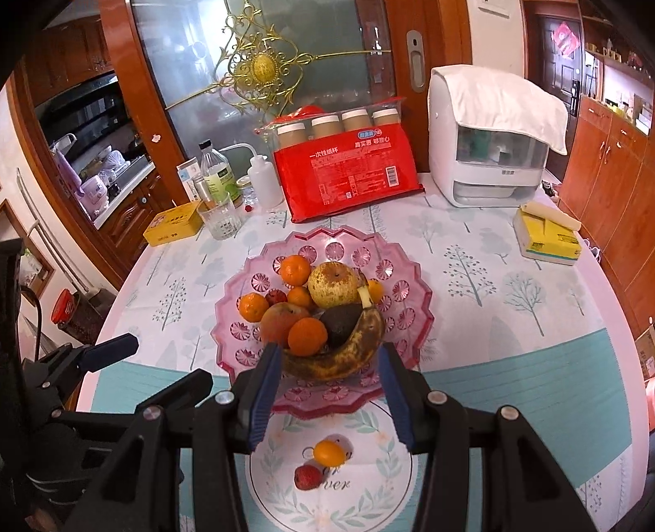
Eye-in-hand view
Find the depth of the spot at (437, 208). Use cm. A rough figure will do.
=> 50
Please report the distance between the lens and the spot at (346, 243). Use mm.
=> 389
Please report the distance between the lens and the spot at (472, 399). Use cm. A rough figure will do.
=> 24
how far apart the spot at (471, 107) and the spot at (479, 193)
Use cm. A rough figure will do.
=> 20
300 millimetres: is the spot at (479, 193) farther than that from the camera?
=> Yes.
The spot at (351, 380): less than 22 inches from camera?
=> Yes.
